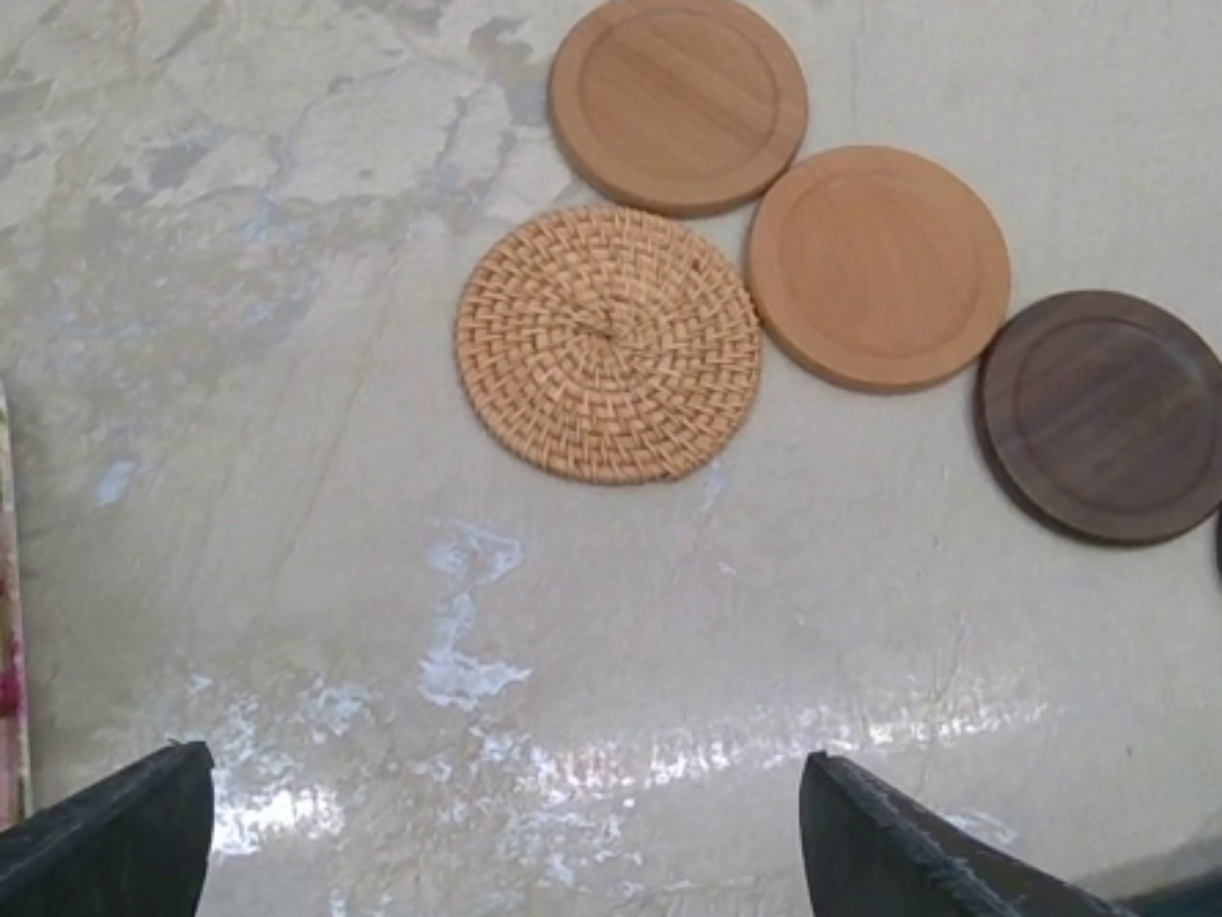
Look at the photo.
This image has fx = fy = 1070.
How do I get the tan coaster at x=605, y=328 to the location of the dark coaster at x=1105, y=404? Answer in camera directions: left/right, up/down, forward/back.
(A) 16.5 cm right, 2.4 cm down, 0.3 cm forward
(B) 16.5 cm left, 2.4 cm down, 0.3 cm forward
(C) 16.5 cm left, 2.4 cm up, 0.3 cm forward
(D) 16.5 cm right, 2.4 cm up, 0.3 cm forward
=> (A) 16.5 cm right, 2.4 cm down, 0.3 cm forward
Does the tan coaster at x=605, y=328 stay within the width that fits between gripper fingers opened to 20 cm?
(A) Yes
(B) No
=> (A) Yes
